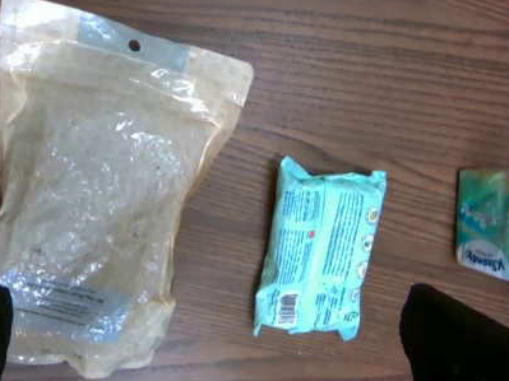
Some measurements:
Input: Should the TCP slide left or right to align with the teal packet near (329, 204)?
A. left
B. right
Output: B
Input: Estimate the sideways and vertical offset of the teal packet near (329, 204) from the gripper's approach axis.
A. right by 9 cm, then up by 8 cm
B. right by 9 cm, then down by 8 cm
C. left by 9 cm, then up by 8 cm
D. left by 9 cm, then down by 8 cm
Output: B
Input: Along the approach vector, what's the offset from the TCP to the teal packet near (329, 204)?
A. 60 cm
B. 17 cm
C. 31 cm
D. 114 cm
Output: B
